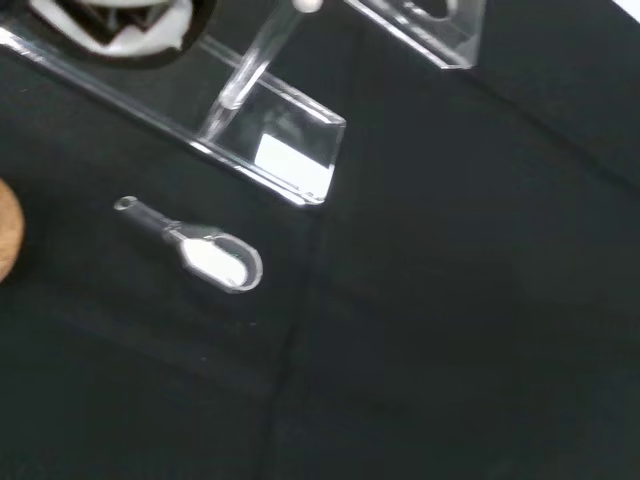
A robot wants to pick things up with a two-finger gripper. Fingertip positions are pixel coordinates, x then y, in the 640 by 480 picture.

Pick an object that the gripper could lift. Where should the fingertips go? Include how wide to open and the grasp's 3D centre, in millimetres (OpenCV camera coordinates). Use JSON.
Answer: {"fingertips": [[178, 260], [205, 221]], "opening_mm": 37, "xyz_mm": [-92, -1, 428]}

